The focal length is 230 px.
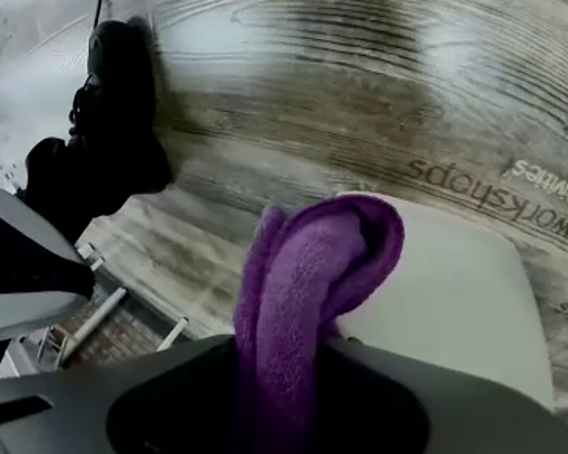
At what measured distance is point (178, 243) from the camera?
0.531 m

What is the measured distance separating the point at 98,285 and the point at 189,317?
109.9 centimetres

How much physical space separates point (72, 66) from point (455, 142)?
638 millimetres

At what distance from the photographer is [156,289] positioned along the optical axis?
3.178 feet

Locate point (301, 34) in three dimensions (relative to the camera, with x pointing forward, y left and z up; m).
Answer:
(0.169, -0.017, 0.165)

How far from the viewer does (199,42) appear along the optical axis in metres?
0.207

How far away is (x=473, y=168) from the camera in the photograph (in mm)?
175

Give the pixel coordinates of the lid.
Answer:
[459, 285]

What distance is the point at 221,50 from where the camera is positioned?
0.205 metres

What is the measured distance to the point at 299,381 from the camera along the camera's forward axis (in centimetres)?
7.0

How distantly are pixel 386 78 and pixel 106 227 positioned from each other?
1.018 metres

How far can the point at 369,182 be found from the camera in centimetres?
23.3

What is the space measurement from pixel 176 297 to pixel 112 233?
1.184ft

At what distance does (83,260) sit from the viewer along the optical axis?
4.28 inches

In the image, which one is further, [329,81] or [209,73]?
[209,73]

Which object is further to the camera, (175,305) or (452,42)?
(175,305)

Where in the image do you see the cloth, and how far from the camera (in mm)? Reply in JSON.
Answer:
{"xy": [304, 285], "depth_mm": 91}

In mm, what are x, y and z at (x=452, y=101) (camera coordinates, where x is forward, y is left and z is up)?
(153, -134, 98)

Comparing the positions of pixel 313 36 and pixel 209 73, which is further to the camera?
pixel 209 73
